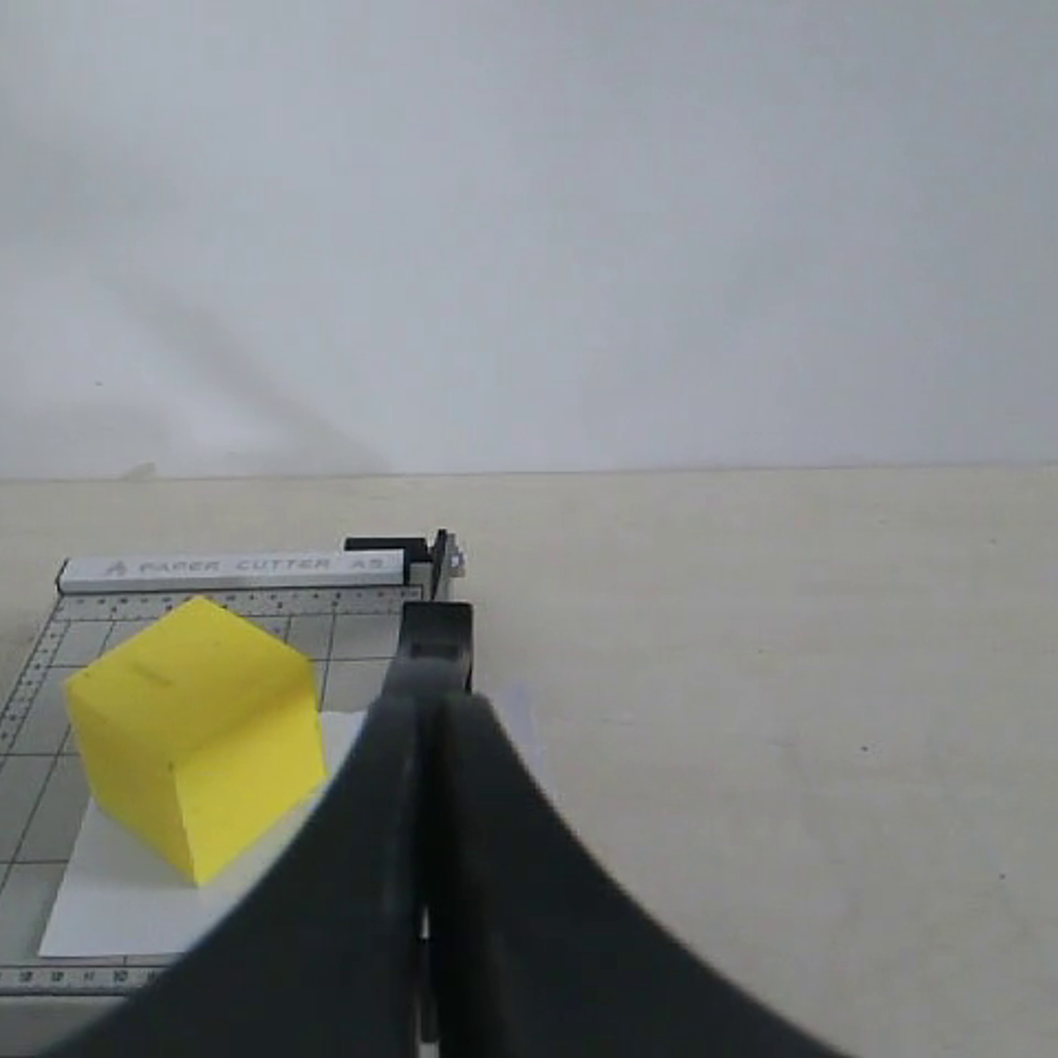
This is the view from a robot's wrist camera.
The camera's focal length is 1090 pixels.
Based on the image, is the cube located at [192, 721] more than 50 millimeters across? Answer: yes
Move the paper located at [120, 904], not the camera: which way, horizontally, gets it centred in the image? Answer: right
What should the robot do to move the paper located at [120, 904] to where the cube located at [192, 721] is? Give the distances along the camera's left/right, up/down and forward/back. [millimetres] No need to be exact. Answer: right: 26 / up: 64 / back: 12
